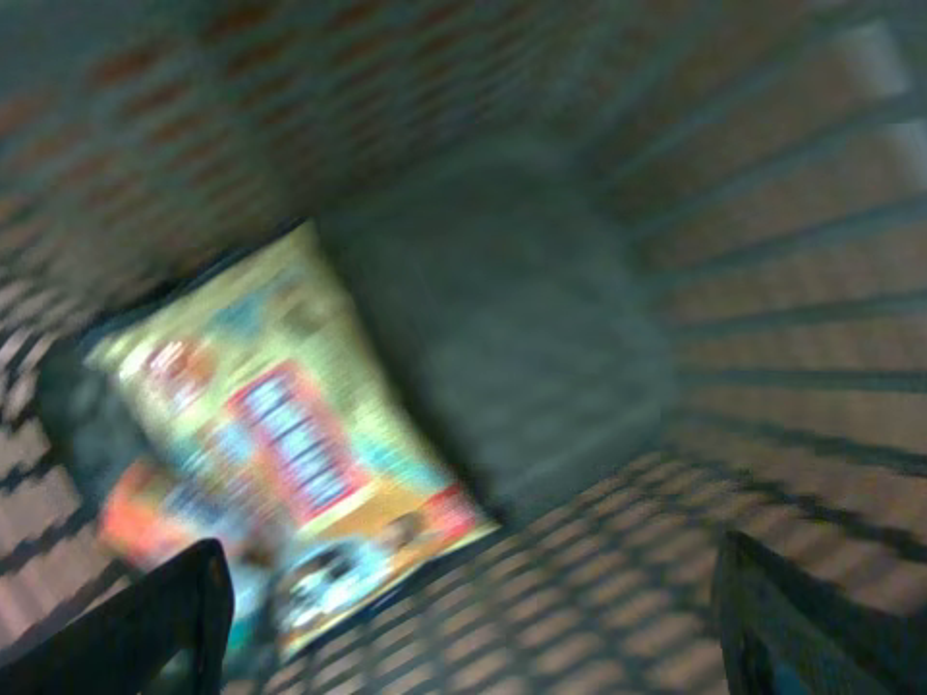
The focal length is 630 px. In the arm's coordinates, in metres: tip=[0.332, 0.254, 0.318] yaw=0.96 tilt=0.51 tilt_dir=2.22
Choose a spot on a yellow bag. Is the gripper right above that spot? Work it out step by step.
Yellow bag: pixel (246, 369)
Going straight down, the gripper lands at: (393, 418)
Error right in the picture ≈ -0.083 m
Error up in the picture ≈ 0.028 m
Picture right, in the arm's axes = (cos(yaw), sin(yaw)) = (cos(0.96), sin(0.96)) = (0.574, 0.819)
Picture up, in the arm's axes = (-sin(yaw), cos(yaw)) = (-0.819, 0.574)
Move = error right × picture right + error up × picture up = -0.083 × (0.574, 0.819) + 0.028 × (-0.819, 0.574) = (-0.071, -0.052) m
Goal = tip + move = (0.332, 0.254) + (-0.071, -0.052) = (0.261, 0.202) m
Length of the move = √((-0.071)² + (-0.052)²) = 0.088 m
Lined up (within 0.02 m)? 0.088 ≥ 0.02, so no
